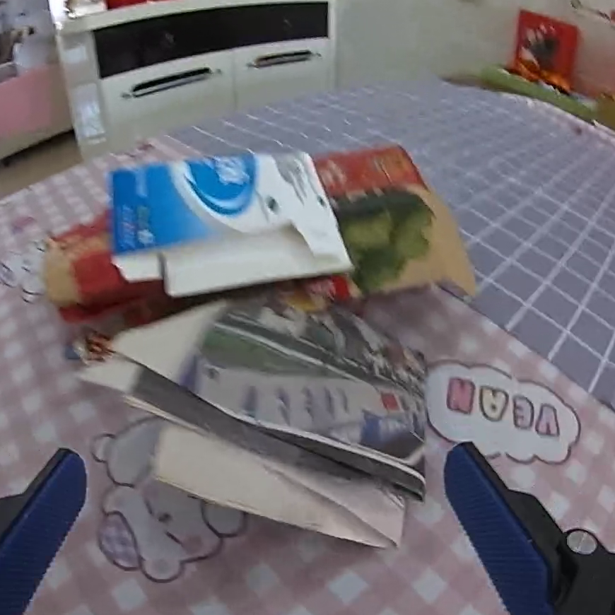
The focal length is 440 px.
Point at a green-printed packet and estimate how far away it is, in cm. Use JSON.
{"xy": [388, 230], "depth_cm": 22.7}
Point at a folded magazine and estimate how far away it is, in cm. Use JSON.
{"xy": [296, 420], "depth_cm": 15.7}
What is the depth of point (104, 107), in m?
1.010
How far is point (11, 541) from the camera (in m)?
0.066
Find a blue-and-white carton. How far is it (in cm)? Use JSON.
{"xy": [218, 215], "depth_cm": 22.5}
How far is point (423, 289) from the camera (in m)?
0.265
